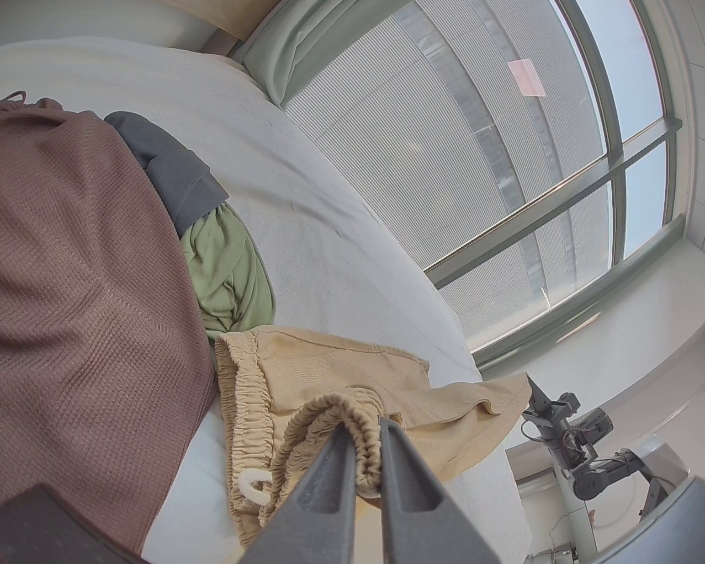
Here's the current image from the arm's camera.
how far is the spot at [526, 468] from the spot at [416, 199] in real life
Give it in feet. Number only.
9
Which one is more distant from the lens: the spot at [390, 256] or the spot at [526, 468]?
spot at [526, 468]
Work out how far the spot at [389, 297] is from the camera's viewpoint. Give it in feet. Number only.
2
